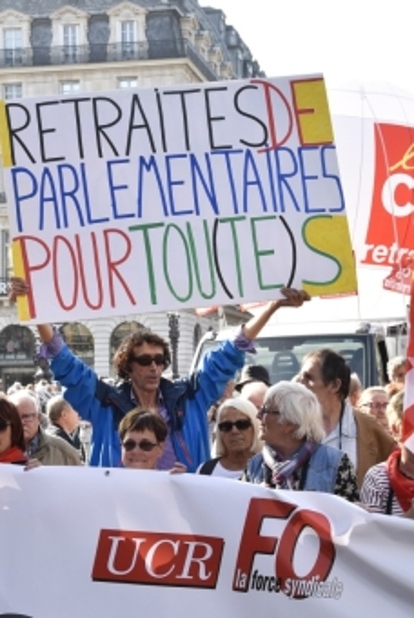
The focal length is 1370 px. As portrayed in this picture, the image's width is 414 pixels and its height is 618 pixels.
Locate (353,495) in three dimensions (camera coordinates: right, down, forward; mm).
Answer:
(614, 785, 5746)

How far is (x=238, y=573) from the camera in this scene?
17.0 ft

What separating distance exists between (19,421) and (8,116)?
1.52m

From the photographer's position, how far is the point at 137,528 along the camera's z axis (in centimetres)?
530

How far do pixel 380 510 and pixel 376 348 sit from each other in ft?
23.2

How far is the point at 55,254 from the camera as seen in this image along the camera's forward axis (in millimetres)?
6381

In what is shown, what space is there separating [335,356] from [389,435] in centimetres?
54

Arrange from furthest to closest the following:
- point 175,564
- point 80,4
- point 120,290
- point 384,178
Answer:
point 80,4
point 384,178
point 120,290
point 175,564

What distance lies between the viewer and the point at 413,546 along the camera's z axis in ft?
16.7

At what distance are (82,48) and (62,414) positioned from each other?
5632cm

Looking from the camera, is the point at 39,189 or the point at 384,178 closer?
the point at 39,189

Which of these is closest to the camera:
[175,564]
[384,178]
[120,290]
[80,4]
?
[175,564]

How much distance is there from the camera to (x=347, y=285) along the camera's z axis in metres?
6.18

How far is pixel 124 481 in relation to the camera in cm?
540

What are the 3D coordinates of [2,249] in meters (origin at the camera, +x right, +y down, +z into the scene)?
(-9.47, -2.78, 63.71)

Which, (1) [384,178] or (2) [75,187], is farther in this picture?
(1) [384,178]

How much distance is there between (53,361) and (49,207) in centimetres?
74

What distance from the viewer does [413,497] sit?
5.35 meters

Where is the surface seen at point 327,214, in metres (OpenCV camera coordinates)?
(0.56, -0.43, 6.37)

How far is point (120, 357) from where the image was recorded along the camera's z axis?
6439 millimetres

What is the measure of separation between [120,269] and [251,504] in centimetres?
156

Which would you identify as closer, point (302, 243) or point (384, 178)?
point (302, 243)

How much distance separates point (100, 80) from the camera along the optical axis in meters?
64.4
